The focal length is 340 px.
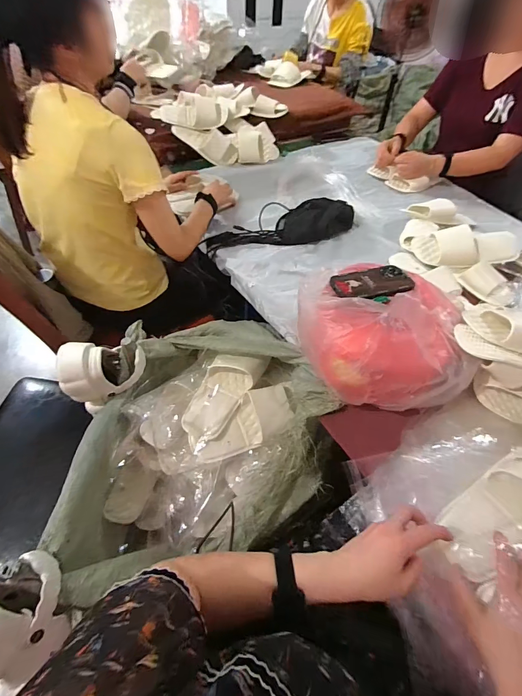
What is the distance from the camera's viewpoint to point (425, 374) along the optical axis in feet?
1.764

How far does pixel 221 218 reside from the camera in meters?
1.049

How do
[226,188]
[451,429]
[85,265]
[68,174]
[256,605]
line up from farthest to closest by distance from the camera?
[226,188]
[85,265]
[68,174]
[451,429]
[256,605]

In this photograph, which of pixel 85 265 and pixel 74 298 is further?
pixel 74 298

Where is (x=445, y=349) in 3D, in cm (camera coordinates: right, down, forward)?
(31.7, 0.2, 57.7)

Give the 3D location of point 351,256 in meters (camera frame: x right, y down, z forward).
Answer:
(0.263, -0.265, 0.970)

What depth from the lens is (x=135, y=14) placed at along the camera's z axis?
1.551 m

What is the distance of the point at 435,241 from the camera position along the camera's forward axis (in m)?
0.946

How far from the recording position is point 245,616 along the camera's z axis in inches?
14.74

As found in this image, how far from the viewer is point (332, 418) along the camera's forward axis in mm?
737

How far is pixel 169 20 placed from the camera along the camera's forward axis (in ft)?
5.354

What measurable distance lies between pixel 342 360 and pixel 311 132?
1.331 metres

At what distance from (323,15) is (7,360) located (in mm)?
2515

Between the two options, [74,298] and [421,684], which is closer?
[421,684]

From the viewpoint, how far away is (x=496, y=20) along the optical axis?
3.792ft

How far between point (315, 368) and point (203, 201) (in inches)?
24.08

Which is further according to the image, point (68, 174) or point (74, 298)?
point (74, 298)

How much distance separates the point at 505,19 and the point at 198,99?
1.085m

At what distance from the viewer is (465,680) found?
15.87 inches

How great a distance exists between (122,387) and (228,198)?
70.7cm

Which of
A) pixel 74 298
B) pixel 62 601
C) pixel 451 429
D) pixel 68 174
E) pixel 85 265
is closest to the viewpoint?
pixel 62 601

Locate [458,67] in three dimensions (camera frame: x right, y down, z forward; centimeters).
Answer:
(76.9, -109.5, 130.6)

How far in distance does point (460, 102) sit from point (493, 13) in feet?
0.827
